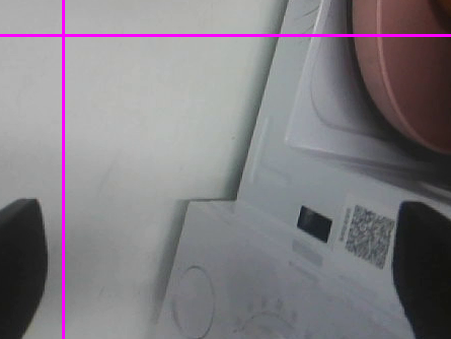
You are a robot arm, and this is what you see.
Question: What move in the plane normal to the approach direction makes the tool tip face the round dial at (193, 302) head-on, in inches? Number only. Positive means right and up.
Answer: [-0.5, -5.1]

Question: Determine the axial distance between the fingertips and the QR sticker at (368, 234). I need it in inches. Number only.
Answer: 2.7

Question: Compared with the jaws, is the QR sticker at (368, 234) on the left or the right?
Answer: right

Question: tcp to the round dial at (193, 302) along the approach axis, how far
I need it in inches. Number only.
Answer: 4.8

